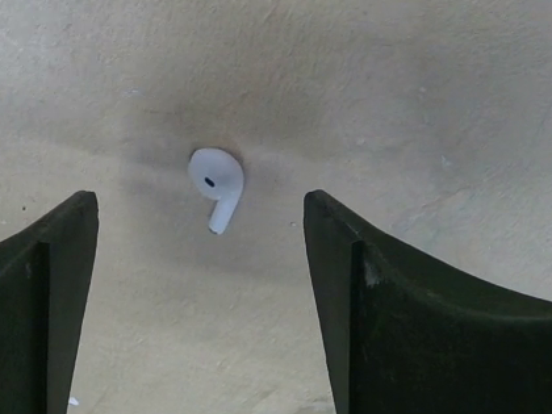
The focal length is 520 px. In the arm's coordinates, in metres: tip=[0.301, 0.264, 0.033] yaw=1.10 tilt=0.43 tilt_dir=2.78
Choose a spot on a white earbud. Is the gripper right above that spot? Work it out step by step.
White earbud: pixel (214, 171)
Going straight down, the gripper lands at: (203, 172)
Error right in the picture ≈ 0.003 m
Error up in the picture ≈ 0.000 m
Picture right, in the arm's axes = (cos(yaw), sin(yaw)) = (cos(1.10), sin(1.10)) = (0.454, 0.891)
Picture up, in the arm's axes = (-sin(yaw), cos(yaw)) = (-0.891, 0.454)
Move = error right × picture right + error up × picture up = 0.003 × (0.454, 0.891) + 0.000 × (-0.891, 0.454) = (0.001, 0.003) m
New position = tip + move = (0.301, 0.264) + (0.001, 0.003) = (0.302, 0.267) m
Distance to move = √(0.001² + 0.003²) = 0.003 m
Lined up (within 0.02 m)? 0.003 < 0.02, so yes
